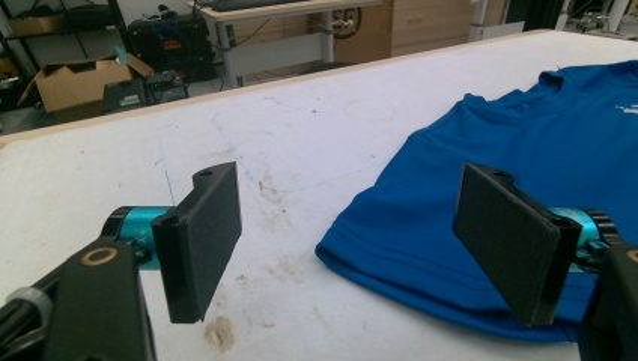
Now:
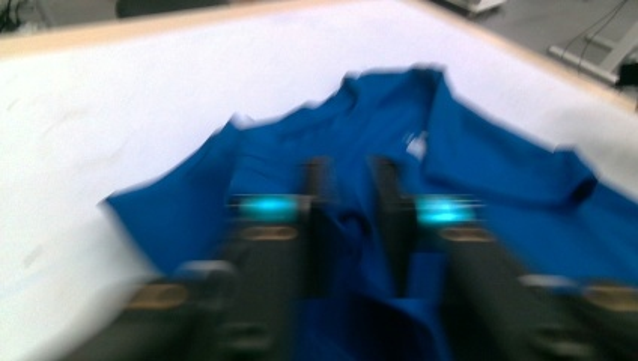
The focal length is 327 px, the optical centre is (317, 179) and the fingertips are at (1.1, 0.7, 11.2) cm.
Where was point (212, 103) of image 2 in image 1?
[441, 93]
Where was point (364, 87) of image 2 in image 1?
[566, 76]
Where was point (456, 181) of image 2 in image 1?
out of view
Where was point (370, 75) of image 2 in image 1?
[569, 68]
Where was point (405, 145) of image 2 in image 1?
[620, 109]
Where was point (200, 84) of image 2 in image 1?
[426, 85]
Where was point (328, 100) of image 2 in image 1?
[533, 88]
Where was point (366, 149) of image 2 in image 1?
[583, 113]
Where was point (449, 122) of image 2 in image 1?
out of view
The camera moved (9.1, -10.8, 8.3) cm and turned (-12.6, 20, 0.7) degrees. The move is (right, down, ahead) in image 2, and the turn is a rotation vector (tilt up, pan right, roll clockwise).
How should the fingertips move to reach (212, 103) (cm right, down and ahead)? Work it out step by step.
Match in image 1: (441, 93)
Lens distortion: small
Corrected for the turn = (441, 93) rotated by (12.6, -20, -0.7) degrees = (325, 18)
Disparity in x = 325 - 212 = 113 px
Pixels from centre = 325 - 317 = 8 px
Depth = (focal length × move right - pixels from centre × move ahead) / disparity = (327 × 9.1 - 8 × 8.3) / 113 = (2975.7 - 66.4) / 113 = 2909.3 / 113 = 25.7 cm
Right of the camera = (x - centre x) × depth / focal length = (212 - 317) × 25.7 / 327 = -8.3 cm
Down from the camera = (y - centre y) × depth / focal length = (103 - 179) × 25.7 / 327 = -6.0 cm
Offset = (right, down, depth) - fingertips = (-8.3, -6.0, 25.7) - (1.1, 0.7, 11.2) = (-9.4, -6.7, 14.5) cm
Between the fingers? no
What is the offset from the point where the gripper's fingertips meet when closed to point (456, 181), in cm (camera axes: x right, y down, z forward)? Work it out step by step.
Match in image 1: out of view, so can't triangulate
Depth by eye ≈ 23.2 cm
Right of the camera = (x - centre x) × depth / focal length = (456 - 317) × 23.2 / 327 = 9.9 cm
Down from the camera = (y - centre y) × depth / focal length = (181 - 179) × 23.2 / 327 = 0.1 cm
Offset = (right, down, depth) - fingertips = (9.9, 0.1, 23.2) - (1.1, 0.7, 11.2) = (8.8, -0.6, 12.0) cm
Between the fingers? no
